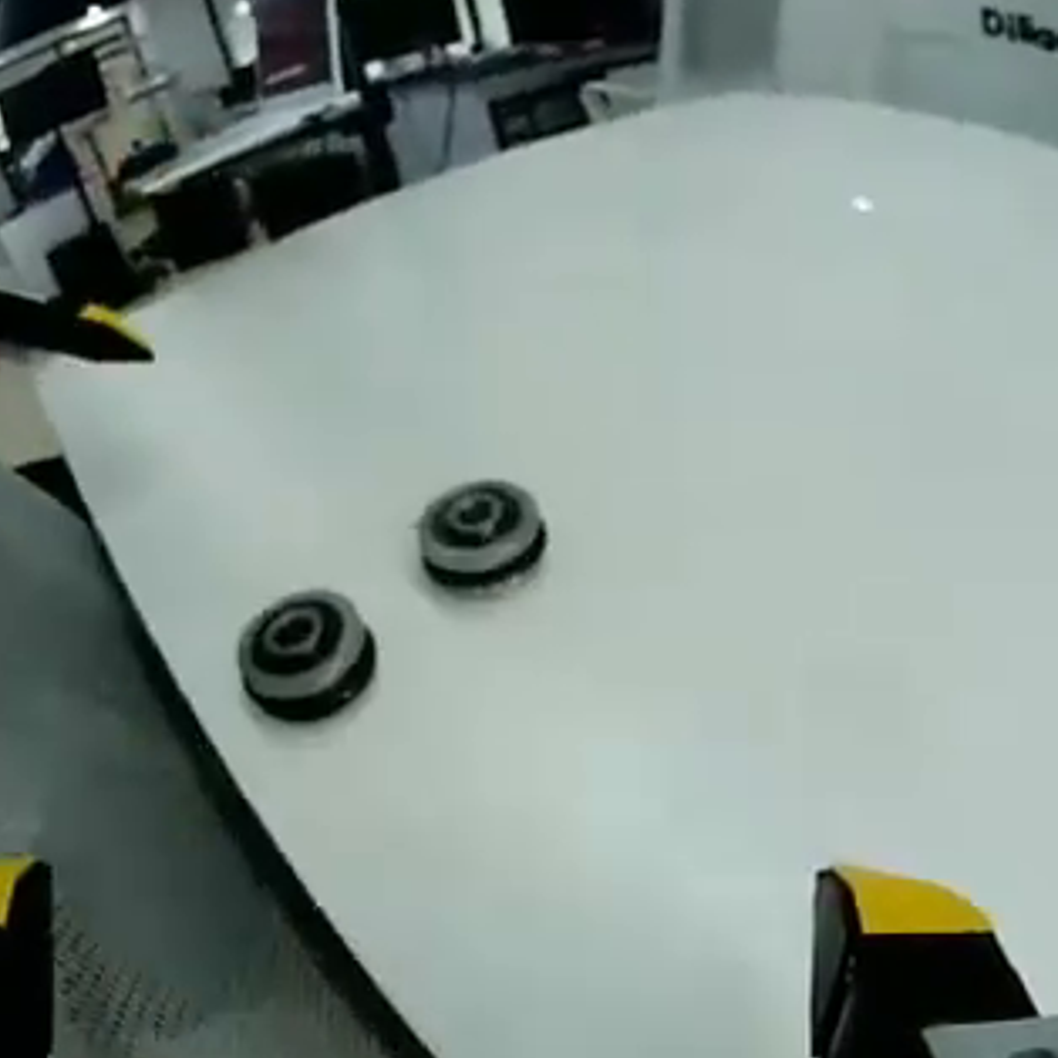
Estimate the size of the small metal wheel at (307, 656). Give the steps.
Real size ≈ 4.1 cm
Opposite edges: (249, 695), (362, 621)
Size in pixels = √((362 - 249)² + (695 - 621)²) = 135 px
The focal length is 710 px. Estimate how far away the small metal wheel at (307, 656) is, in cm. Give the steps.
Depth = focal length × real size / size in pixels = 710 × 4.1 / 135 = 21.6 cm
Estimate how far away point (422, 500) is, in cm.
28.1
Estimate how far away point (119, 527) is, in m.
0.319
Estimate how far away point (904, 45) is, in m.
0.955
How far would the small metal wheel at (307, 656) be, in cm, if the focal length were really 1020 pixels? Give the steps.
Depth = focal length × real size / size in pixels = 1020 × 4.1 / 135 = 31.0 cm
